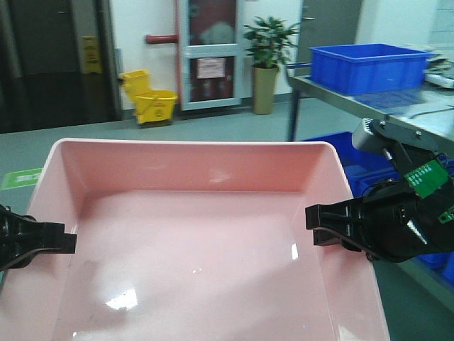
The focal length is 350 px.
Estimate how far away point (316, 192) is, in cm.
45.0
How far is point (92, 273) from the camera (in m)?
0.406
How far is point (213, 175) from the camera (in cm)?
45.3
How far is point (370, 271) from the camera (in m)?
0.327
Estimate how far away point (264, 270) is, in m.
0.418
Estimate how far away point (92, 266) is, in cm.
41.1
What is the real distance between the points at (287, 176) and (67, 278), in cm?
29.2
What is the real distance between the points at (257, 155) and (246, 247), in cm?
11.5
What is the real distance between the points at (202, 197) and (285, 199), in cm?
11.4
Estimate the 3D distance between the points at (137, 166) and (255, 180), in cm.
15.3
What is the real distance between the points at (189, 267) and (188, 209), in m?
0.079
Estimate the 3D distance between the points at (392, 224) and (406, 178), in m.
0.044
